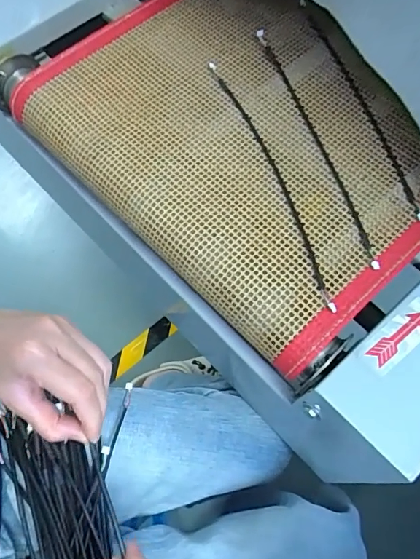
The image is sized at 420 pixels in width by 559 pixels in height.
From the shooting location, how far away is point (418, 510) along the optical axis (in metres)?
0.795

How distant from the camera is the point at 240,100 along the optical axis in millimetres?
454

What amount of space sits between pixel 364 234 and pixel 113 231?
0.803 feet

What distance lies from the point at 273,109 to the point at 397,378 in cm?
27.7

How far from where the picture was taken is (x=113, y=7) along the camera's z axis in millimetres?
518

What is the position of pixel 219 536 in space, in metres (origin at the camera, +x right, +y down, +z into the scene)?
(0.009, 0.240, 0.396)

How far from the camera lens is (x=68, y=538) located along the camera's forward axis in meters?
0.319

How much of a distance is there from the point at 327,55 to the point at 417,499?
29.62 inches

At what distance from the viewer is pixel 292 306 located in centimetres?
36.1

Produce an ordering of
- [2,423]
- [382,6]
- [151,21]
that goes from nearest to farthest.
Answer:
[2,423]
[382,6]
[151,21]

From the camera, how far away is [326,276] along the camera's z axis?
0.374 meters

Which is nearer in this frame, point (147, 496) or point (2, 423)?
point (2, 423)

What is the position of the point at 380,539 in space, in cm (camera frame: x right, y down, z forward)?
(30.7, 47.2, 79.2)

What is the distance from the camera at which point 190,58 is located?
0.468 m

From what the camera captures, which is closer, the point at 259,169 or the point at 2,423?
the point at 2,423

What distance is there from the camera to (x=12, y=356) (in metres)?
0.238

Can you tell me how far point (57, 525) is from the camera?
0.325m

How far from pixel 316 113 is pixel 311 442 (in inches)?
12.95

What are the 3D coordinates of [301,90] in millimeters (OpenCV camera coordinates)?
(90, -189, 464)

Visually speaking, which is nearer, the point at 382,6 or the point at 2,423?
the point at 2,423

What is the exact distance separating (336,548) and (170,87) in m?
0.477

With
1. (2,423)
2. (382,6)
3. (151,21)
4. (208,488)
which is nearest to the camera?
(2,423)

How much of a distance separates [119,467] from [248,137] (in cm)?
33.4
